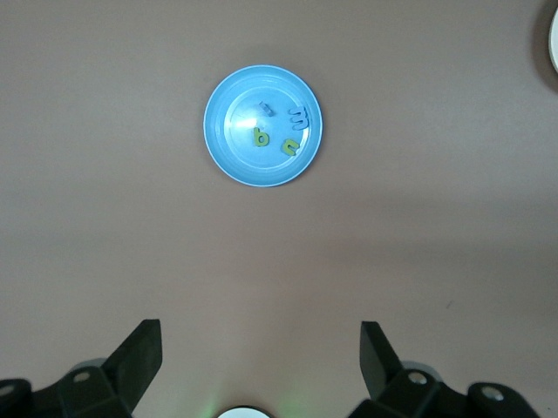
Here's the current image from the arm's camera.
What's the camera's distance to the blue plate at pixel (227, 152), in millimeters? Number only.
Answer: 588
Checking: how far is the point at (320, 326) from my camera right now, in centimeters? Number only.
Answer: 65.4
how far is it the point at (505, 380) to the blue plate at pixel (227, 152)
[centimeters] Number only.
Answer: 69.5
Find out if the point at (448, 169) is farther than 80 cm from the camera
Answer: No.
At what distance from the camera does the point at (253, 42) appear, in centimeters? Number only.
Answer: 56.3
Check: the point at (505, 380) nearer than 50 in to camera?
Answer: Yes.
